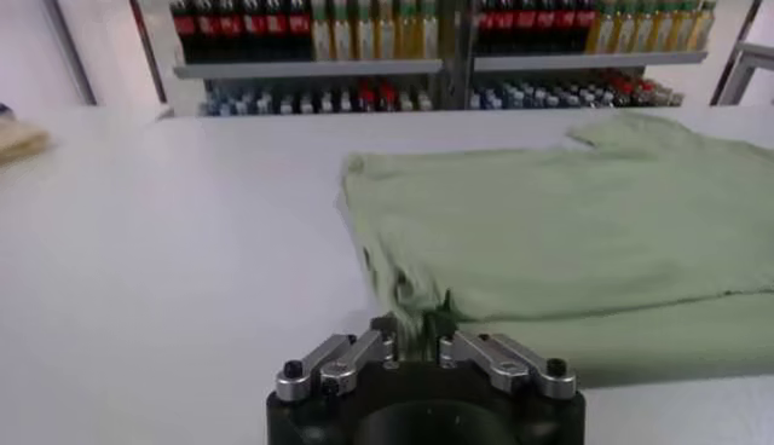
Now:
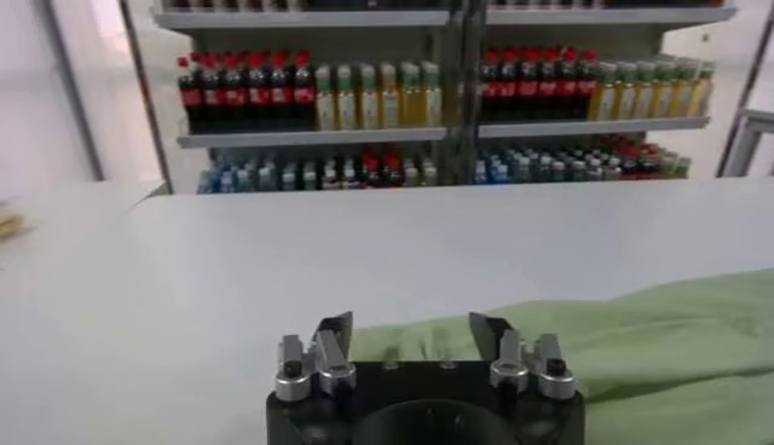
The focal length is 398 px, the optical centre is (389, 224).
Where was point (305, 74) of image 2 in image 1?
[300, 2]
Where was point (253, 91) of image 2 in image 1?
[247, 19]
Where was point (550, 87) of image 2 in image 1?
[549, 18]
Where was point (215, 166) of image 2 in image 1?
[212, 98]
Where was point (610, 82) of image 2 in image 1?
[609, 14]
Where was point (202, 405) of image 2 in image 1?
[231, 273]
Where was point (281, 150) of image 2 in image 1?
[277, 82]
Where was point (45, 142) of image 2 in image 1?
[36, 71]
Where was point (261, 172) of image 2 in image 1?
[259, 104]
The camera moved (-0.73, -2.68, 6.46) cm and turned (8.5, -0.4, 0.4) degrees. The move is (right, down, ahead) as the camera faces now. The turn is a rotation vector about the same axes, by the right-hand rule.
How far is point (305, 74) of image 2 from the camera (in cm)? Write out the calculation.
Match in image 1: (300, 2)
Lens distortion: small
Without the rotation = (300, 2) rotated by (-8.5, 0.4, -0.4) degrees = (307, 75)
Shift in x = 307 - 305 = 2 px, too small to triangulate
Depth by eye ≈ 127.3 cm
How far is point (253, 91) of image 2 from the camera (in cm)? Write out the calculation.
Match in image 1: (247, 19)
Lens distortion: small
Without the rotation = (247, 19) rotated by (-8.5, 0.4, -0.4) degrees = (258, 90)
Shift in x = 258 - 253 = 5 px, too small to triangulate
Depth by eye ≈ 126.4 cm
